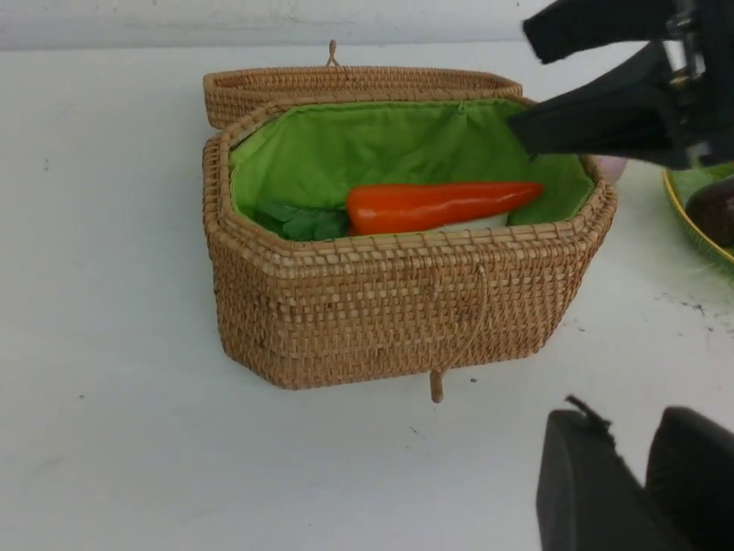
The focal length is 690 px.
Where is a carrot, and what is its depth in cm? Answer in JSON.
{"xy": [387, 207], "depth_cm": 49.2}
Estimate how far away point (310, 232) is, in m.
0.513
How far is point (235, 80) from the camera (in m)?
0.641
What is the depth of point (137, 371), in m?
0.478
